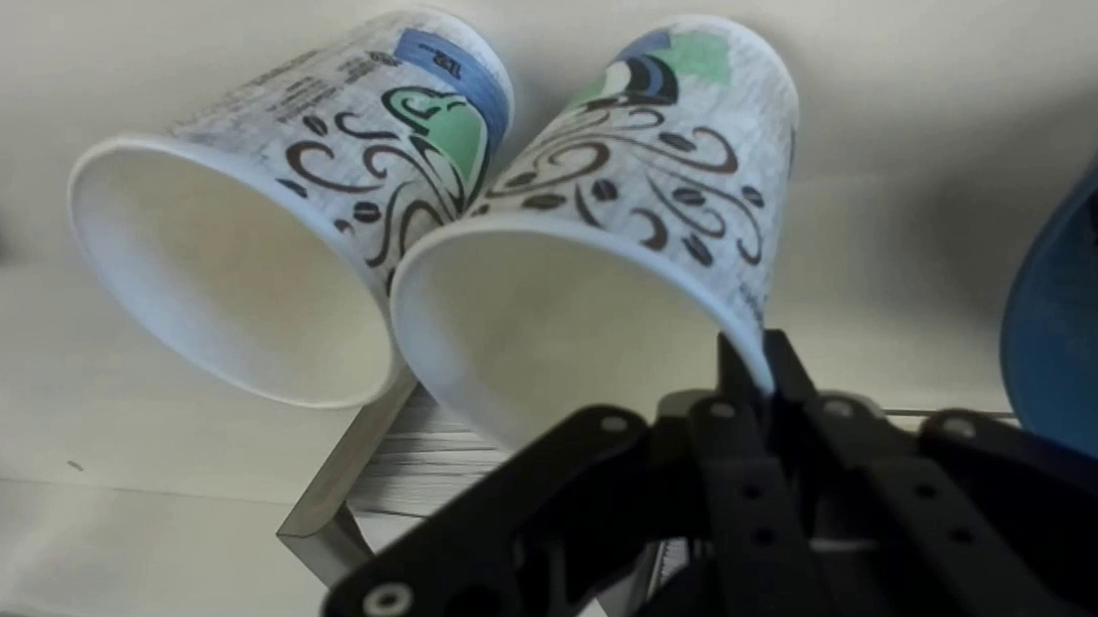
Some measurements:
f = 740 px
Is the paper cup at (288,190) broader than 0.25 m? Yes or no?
No.
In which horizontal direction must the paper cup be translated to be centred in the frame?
Right.
